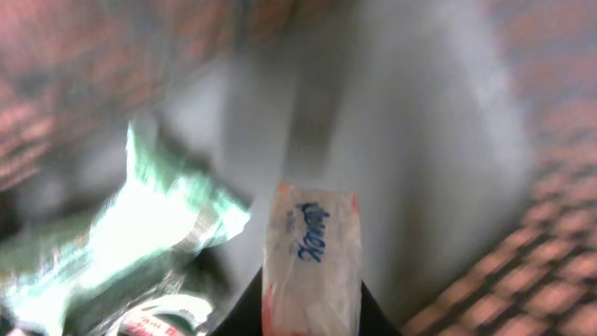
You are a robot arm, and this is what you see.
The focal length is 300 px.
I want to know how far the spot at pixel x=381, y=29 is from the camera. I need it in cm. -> Approx. 22 cm
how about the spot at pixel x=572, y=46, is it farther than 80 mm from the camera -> Yes
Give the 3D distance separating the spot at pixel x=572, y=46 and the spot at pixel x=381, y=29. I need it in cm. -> Approx. 12 cm
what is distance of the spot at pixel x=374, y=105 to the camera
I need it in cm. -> Approx. 23 cm
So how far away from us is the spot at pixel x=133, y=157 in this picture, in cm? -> Approx. 15 cm
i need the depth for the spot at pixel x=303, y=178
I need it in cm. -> Approx. 22 cm
